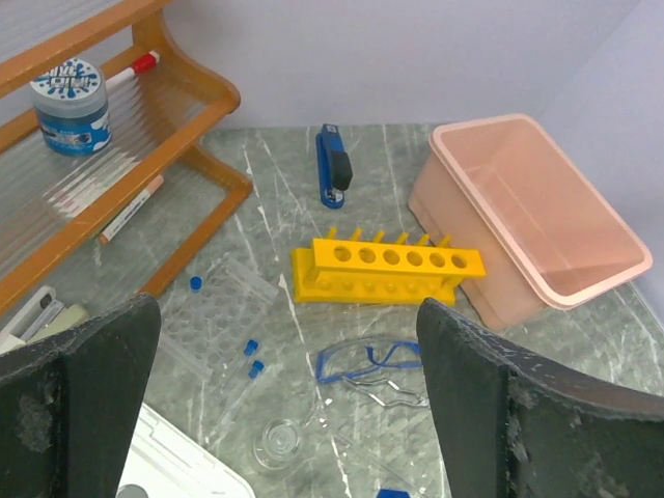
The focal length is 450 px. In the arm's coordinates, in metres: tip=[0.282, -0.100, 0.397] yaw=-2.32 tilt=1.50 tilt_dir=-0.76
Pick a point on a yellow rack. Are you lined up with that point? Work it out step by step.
Yellow rack: at (385, 268)
Where the gripper would land, going straight down: (207, 475)
Gap right in the picture ~ 0.174 m
Gap up in the picture ~ 0.222 m
Picture right, in the arm's axes = (cos(yaw), sin(yaw)) = (cos(-2.32), sin(-2.32)) = (-0.681, -0.732)
Picture up, in the arm's axes = (-sin(yaw), cos(yaw)) = (0.732, -0.681)
Move = gap right * picture right + gap up * picture up = 0.174 * (-0.681, -0.732) + 0.222 * (0.732, -0.681) = (0.044, -0.279) m
Goal = tip + move = (0.282, -0.100) + (0.044, -0.279) = (0.326, -0.379) m
Length of the move = sqrt(0.044**2 + (-0.279)**2) = 0.282 m
Lined up (within 0.02 m)? 0.282 >= 0.02, so no
